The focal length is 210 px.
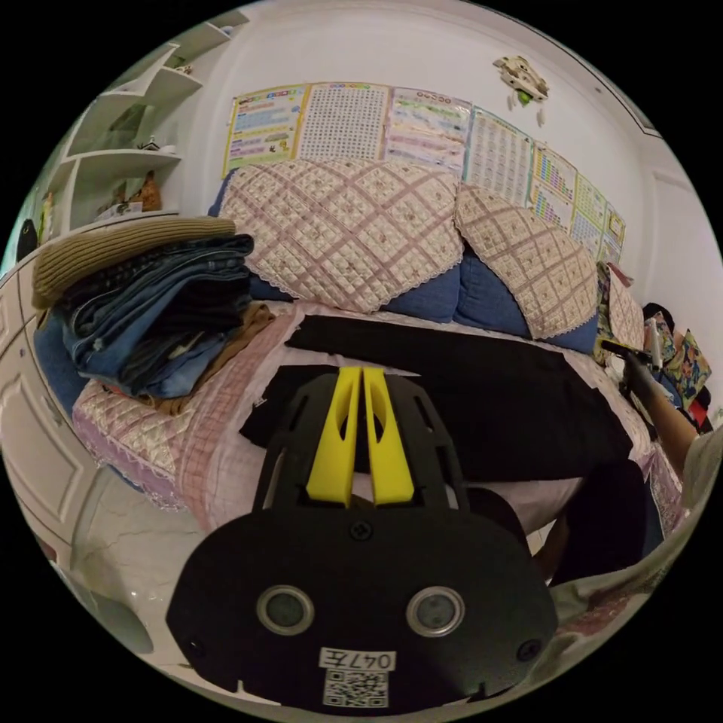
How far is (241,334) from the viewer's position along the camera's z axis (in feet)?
1.884

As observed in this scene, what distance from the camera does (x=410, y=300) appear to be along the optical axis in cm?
81.3

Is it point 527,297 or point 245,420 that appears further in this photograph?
point 527,297

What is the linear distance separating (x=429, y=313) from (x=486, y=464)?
0.669 meters

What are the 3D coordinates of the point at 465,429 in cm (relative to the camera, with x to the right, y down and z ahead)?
(20.9, 12.6, 39.1)

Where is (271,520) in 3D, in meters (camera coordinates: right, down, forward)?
(-0.026, 0.043, 0.047)

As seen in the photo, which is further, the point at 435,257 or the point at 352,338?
the point at 435,257

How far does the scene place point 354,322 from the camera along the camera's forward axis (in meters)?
0.697

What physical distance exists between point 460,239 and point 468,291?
0.241 meters

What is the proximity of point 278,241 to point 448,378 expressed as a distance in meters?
0.790

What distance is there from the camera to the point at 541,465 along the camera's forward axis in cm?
31.6

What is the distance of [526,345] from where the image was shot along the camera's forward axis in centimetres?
80.9

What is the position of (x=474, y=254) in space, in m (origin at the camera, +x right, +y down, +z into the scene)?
(0.506, -0.512, 0.801)

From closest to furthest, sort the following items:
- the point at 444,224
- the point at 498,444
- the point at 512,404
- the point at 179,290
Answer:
the point at 179,290, the point at 498,444, the point at 512,404, the point at 444,224

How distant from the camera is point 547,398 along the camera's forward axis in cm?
48.5

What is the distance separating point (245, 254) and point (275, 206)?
0.446m

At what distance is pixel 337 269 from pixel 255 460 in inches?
27.04

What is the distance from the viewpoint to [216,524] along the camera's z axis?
234 millimetres

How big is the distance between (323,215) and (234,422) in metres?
0.793

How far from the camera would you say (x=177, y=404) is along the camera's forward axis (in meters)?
0.337

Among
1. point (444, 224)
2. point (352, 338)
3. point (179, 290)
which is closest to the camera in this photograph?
point (179, 290)

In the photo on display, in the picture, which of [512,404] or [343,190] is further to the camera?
[343,190]

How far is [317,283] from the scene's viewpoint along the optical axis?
760mm
